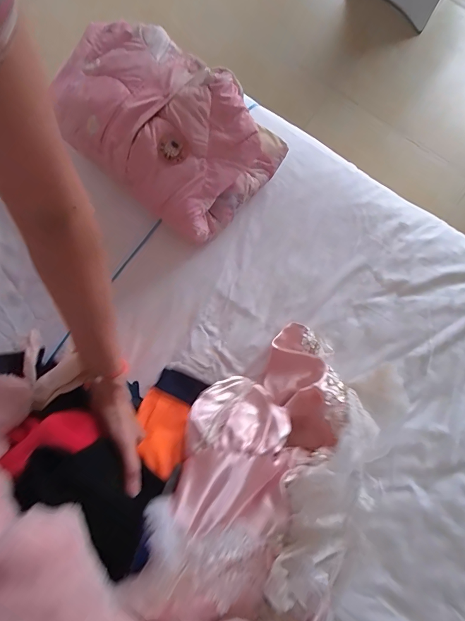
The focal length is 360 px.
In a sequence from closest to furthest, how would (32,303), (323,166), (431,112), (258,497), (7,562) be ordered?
(7,562)
(258,497)
(32,303)
(323,166)
(431,112)

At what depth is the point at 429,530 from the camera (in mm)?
596

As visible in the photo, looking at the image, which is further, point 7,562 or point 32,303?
point 32,303

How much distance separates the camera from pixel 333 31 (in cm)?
134.6

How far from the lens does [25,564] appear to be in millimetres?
317

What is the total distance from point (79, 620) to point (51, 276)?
1.043ft

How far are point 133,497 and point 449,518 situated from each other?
1.715ft

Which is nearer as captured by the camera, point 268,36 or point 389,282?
point 389,282

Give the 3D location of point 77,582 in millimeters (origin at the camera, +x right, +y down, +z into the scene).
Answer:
(-139, 243, 324)

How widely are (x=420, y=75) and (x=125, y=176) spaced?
4.187 feet

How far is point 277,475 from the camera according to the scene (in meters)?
0.481

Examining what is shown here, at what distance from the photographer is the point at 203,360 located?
64.4 cm

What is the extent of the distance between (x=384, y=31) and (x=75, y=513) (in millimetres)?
1695

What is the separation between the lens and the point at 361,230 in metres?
0.696

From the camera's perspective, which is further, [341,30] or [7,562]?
[341,30]

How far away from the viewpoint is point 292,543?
16.93 inches

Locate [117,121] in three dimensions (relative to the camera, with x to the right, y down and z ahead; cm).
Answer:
(-18.7, -30.6, 58.8)

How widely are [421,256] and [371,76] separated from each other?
1.016 metres

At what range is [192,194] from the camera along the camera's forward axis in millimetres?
594

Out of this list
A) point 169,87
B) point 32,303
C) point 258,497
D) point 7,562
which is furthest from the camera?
point 32,303

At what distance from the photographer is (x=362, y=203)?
711mm

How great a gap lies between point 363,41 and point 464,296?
1167 mm

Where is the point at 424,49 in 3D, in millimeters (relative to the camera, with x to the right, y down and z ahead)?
(689, -939, 1301)
